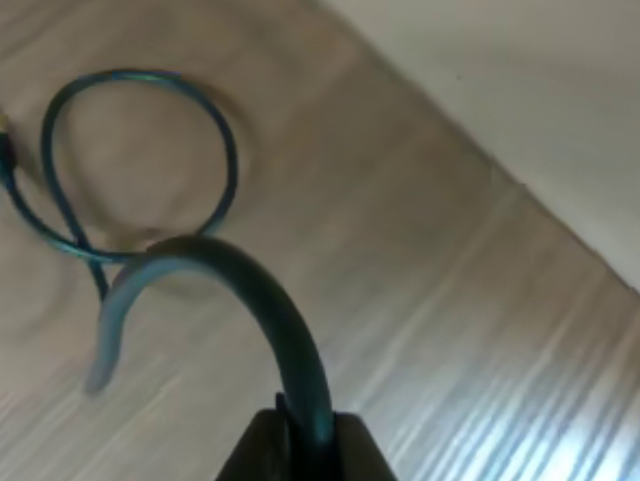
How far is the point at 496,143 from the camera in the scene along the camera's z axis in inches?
15.79

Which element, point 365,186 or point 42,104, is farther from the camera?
point 365,186

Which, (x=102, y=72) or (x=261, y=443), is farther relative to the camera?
(x=102, y=72)

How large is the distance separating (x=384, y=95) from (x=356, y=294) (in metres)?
0.12

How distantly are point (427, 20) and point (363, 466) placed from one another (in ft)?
1.05

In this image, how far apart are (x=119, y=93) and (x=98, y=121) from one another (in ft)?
0.06

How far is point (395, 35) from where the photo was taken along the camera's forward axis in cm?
38.7

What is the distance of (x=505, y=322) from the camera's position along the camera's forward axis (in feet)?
1.29

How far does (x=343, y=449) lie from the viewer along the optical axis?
0.08 meters

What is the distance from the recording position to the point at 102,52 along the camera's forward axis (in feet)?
1.19

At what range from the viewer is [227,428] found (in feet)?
1.14

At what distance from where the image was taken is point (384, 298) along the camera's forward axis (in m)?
0.38

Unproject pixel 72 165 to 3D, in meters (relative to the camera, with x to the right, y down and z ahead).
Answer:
(-0.125, -0.038, 0.350)

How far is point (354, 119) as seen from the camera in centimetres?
39.4

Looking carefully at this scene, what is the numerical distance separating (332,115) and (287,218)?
66 mm

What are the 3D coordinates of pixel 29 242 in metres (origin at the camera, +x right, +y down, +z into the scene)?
(-0.141, 0.001, 0.338)

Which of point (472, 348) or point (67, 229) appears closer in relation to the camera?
point (67, 229)

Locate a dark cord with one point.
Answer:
(212, 270)
